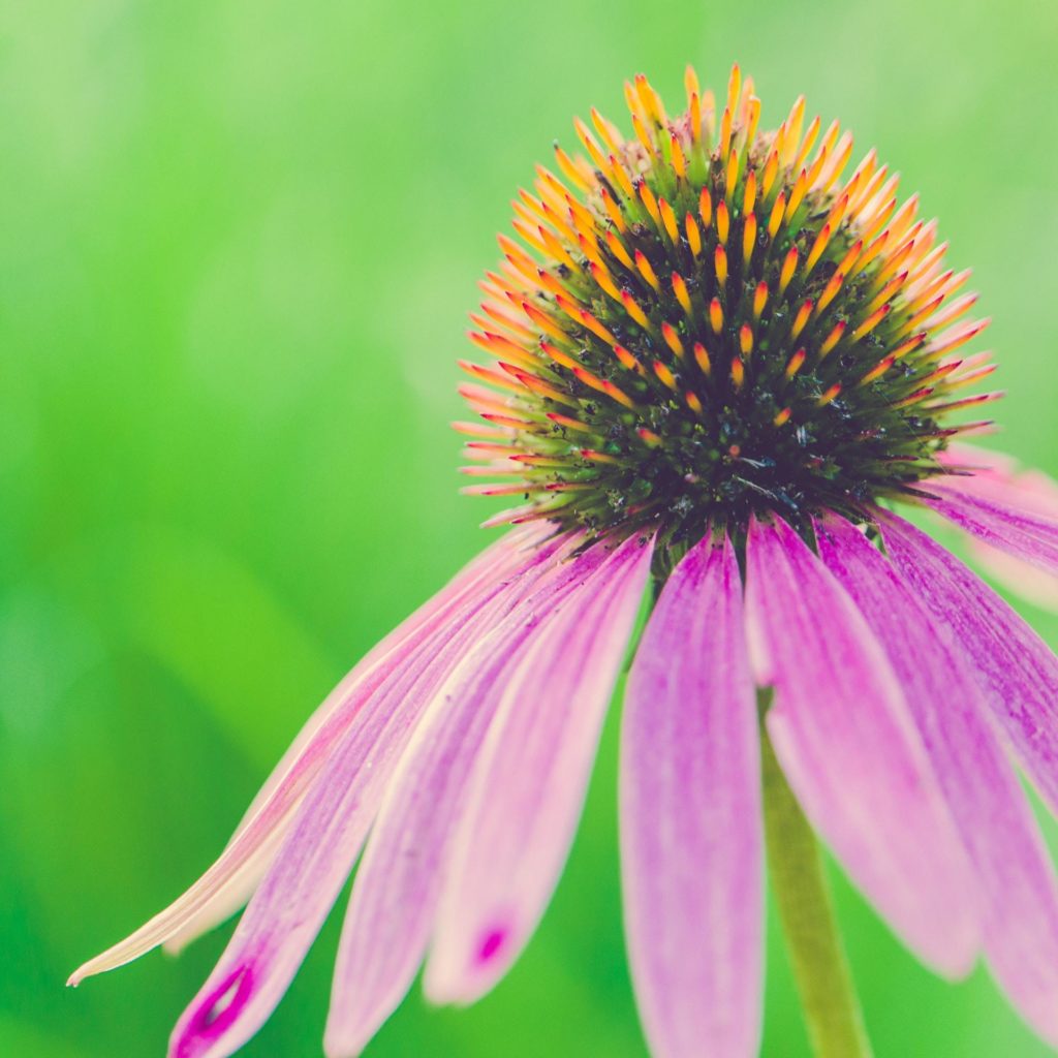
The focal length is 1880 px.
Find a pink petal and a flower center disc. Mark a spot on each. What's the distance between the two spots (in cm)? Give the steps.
Pink petal: at (307, 766), depth ≈ 11.5 cm
Flower center disc: at (715, 329), depth ≈ 11.5 cm
Gap in the image plane ≈ 3.7 cm
Depth gap = 11.5 - 11.5 = 0.0 cm
Straight-line distance = √(gap in the image plane² + depth gap²) = √(3.7² + 0.0²) = 3.7 cm
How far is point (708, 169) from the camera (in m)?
0.12
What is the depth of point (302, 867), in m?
0.10
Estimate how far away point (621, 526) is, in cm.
11.5
